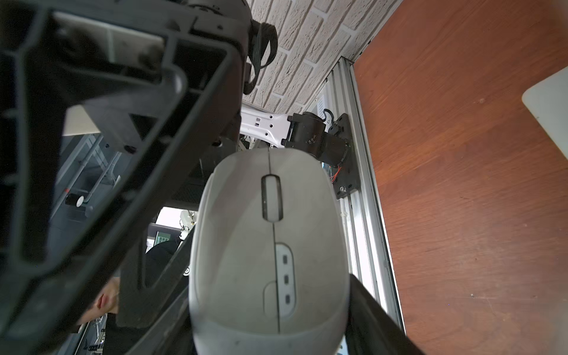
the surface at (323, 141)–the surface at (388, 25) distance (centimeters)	26.5
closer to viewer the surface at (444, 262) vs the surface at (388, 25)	surface at (444, 262)
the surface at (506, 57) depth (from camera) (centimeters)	22.6
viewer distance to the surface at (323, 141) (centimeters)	43.7
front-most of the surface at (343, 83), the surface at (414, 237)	surface at (414, 237)
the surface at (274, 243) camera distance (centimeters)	7.3
